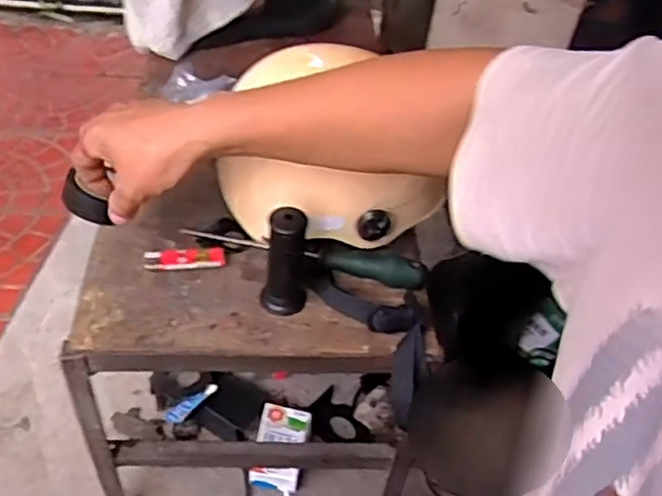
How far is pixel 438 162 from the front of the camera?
0.491m

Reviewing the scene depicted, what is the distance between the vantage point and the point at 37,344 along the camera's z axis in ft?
3.376

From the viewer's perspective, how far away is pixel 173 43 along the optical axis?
0.909 m

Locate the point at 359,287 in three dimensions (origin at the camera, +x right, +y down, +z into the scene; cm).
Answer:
(2.9, 4.1, 68.3)

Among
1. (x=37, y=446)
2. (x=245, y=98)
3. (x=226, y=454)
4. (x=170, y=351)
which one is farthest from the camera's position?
(x=37, y=446)

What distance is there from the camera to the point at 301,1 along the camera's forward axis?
1032 millimetres

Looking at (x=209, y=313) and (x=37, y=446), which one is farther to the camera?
(x=37, y=446)

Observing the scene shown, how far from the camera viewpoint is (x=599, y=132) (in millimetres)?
282

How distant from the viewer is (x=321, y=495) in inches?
35.47

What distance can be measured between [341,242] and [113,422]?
473mm

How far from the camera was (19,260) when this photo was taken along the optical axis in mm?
1133

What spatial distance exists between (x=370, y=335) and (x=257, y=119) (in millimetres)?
245

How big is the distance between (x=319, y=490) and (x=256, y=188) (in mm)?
468

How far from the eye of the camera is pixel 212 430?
3.091 ft

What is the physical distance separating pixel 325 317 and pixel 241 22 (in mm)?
557

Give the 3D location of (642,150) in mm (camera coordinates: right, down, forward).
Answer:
(126, -40, 266)

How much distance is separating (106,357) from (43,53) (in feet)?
4.251

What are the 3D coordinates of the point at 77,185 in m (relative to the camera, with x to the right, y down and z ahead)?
(-0.226, -0.056, 0.588)

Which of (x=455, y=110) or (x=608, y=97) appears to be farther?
(x=455, y=110)

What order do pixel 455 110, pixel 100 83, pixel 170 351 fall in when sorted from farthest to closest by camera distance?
pixel 100 83, pixel 170 351, pixel 455 110

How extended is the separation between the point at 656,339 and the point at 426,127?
245 mm

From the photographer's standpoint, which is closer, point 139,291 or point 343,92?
point 343,92

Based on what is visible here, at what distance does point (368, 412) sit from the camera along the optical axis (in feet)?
3.126
